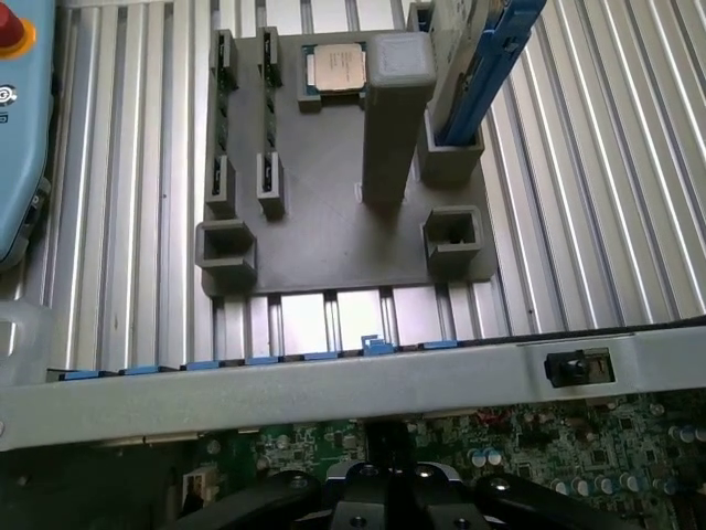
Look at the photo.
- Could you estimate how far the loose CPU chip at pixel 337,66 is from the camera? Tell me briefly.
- It's about 33.7 centimeters away.
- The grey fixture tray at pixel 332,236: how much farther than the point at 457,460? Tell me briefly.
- It's 5.6 centimeters farther away.
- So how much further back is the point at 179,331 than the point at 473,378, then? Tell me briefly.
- Around 17.5 centimeters deeper.
